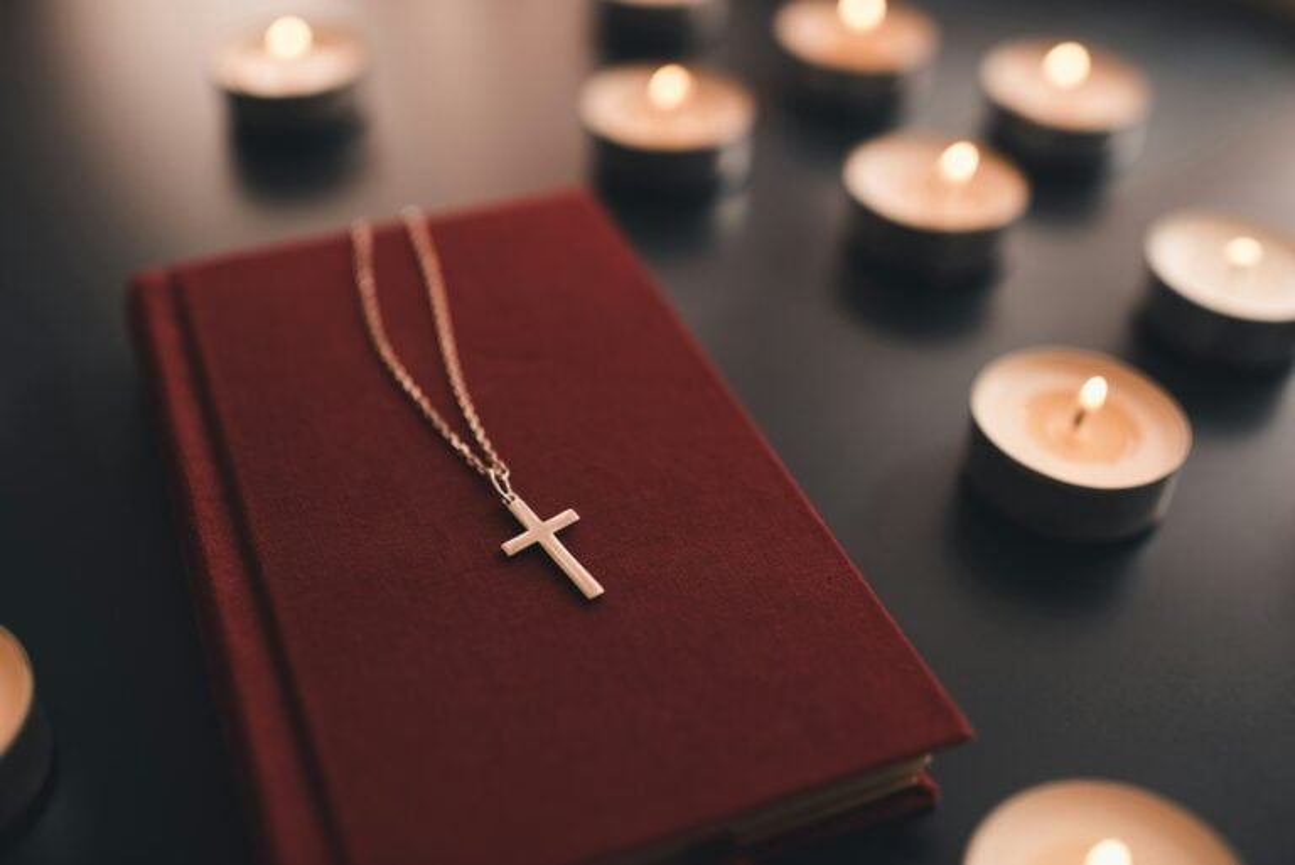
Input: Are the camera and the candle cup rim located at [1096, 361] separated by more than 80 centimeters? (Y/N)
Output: N
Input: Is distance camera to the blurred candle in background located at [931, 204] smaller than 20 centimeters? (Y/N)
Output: N
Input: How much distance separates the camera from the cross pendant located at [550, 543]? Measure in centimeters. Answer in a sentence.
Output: The cross pendant located at [550, 543] is at a depth of 33.0 centimeters.
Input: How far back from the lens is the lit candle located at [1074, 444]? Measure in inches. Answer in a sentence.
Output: Relative to the camera, the lit candle located at [1074, 444] sits at a depth of 14.1 inches.
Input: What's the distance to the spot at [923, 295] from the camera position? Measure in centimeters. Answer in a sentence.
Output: From the viewpoint of this photo, the spot at [923, 295] is 40.6 centimeters away.
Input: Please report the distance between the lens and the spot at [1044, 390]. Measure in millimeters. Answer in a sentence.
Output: The estimated depth of the spot at [1044, 390] from the camera is 369 millimeters.
